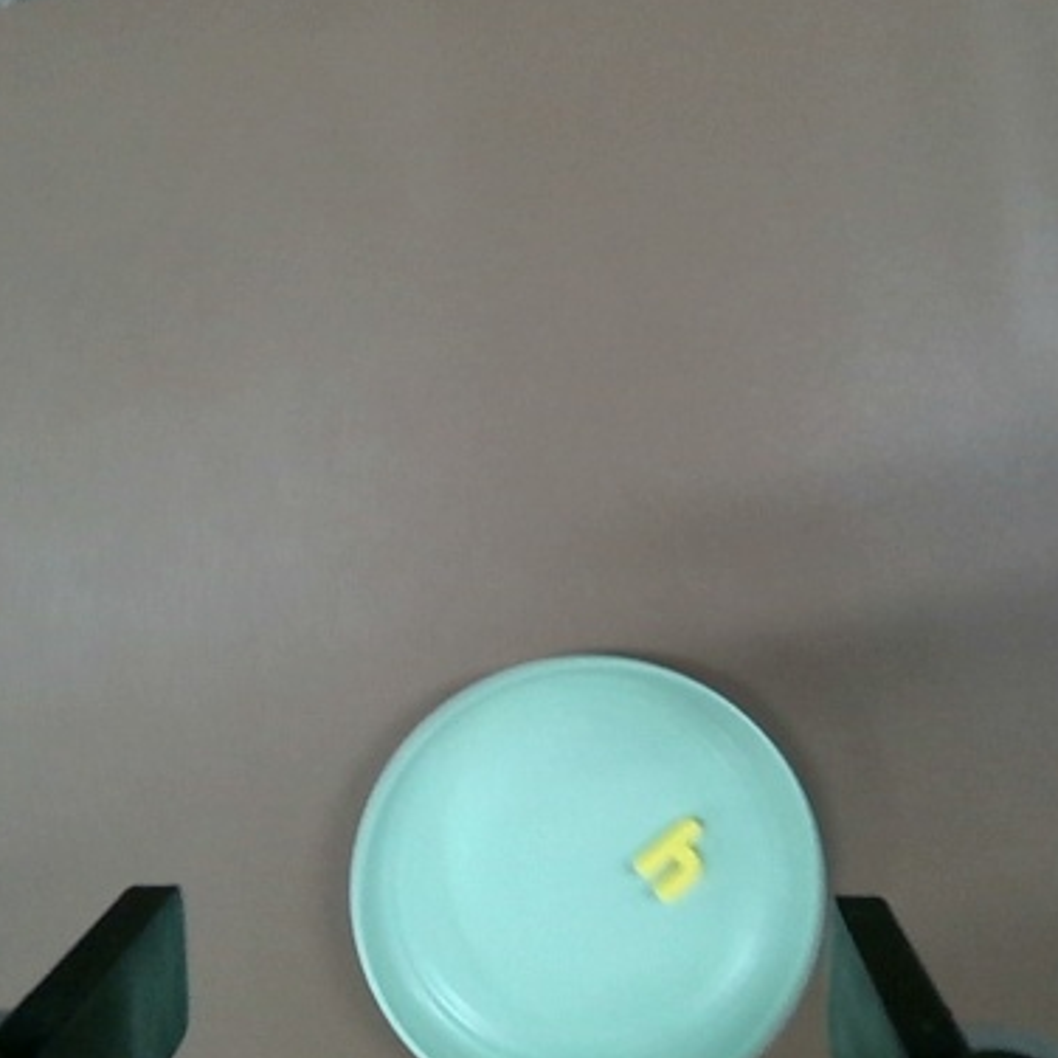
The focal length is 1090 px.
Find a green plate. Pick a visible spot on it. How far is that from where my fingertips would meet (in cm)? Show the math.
Where the fingertips would meet: pixel (511, 947), depth ≈ 16.4 cm
Green plate: pixel (592, 887), depth ≈ 48.3 cm
Ahead = object depth - fingertip depth = 48.3 - 16.4 = 31.9 cm
Right of the fingertips ≈ 1.6 cm
Down from the fingertips ≈ 9.4 cm
Distance = sqrt(ahead^2 + right^2 + down^2) = sqrt(31.9^2 + 1.6^2 + 9.4^2) = 33.3 cm
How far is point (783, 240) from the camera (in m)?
0.495
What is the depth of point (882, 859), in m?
0.497
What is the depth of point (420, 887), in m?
0.474
